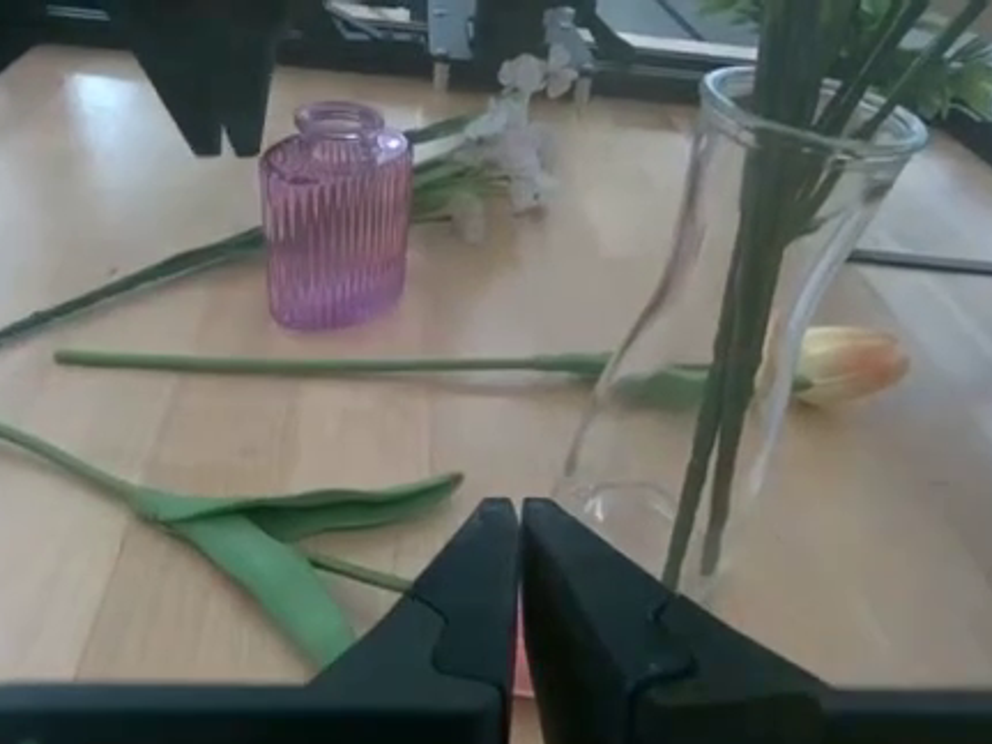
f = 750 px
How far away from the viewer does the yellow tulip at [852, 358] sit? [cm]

29.2 cm.

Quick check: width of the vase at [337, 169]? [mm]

58 mm.

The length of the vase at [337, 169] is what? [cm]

8.6 cm.

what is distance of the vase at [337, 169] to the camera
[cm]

27.6 cm.

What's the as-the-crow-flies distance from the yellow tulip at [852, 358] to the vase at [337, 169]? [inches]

8.4 in.

